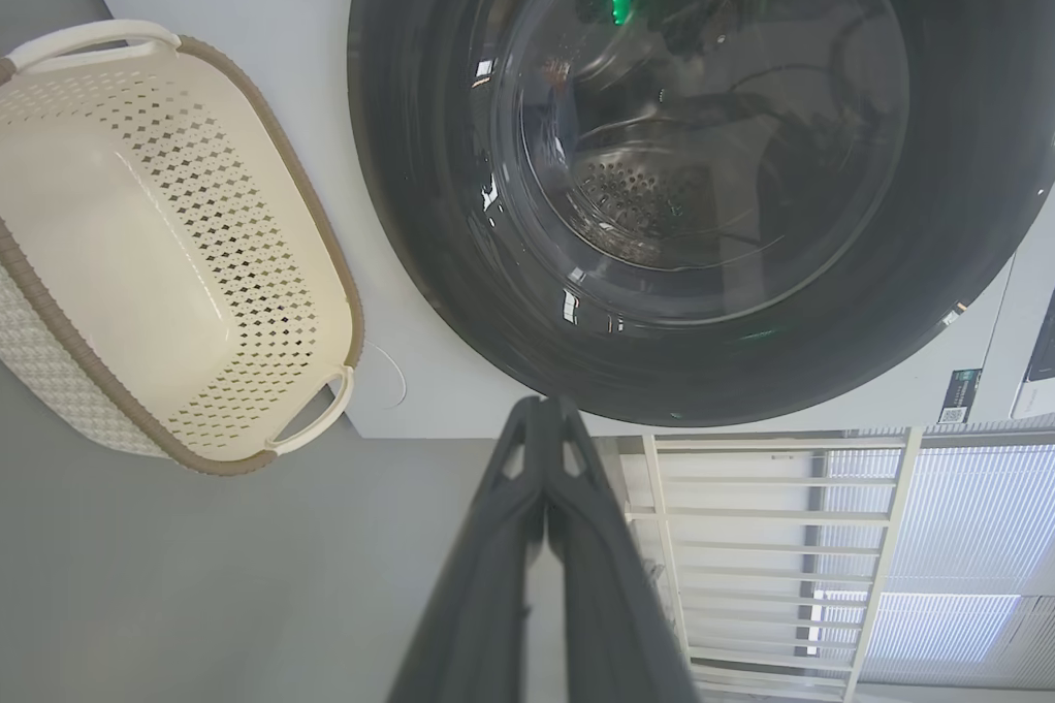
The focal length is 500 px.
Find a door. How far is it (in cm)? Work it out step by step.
Pixel: (931, 217)
Edge pixels: (370, 193), (1048, 193)
Size in the image = 1048 - 370 = 678 px
Physical size ≈ 45.4 cm
Depth = focal length · physical size / size in the image = 500 · 45.4 / 678 = 33.5 cm
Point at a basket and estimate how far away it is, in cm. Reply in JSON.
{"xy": [238, 228], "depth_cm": 44.1}
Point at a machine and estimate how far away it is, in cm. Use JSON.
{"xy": [414, 373], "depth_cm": 53.2}
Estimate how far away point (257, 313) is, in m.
0.48
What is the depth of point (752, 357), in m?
0.41
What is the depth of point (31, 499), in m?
0.32
